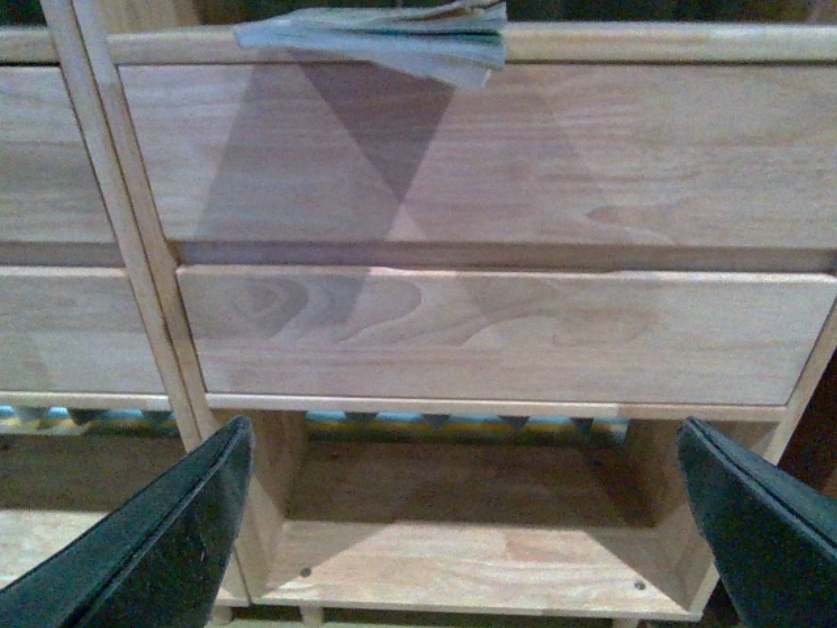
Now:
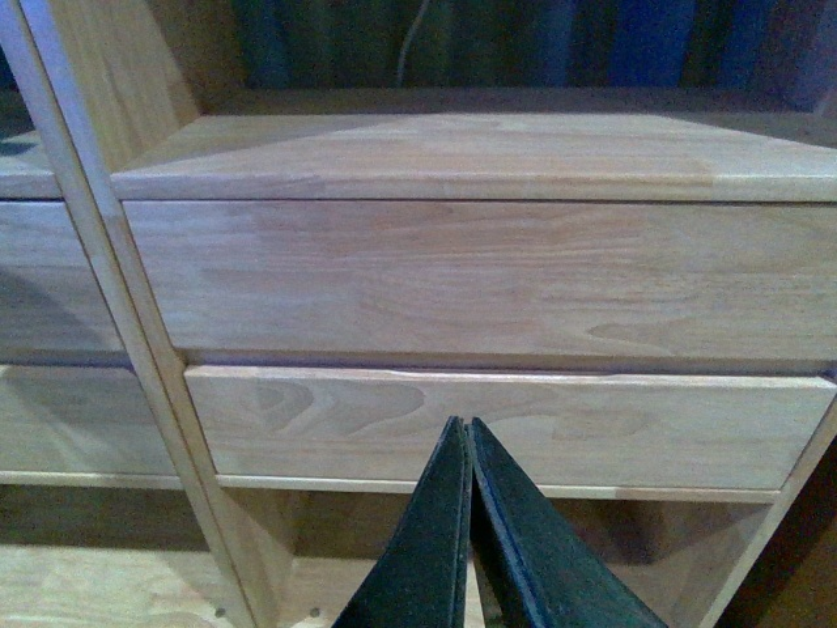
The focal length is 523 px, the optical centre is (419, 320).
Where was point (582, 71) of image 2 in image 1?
hidden
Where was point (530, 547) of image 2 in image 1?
on the gripper
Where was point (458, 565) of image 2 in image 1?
on the gripper
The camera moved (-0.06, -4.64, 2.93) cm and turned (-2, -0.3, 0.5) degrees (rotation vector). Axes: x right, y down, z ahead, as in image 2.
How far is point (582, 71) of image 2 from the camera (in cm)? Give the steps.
Same point in image 1: hidden, so can't triangulate
Depth ≈ 67.2 cm
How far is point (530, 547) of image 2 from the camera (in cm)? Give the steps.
Same point in image 1: it moves with the camera, so can't triangulate
Depth ≈ 6.6 cm
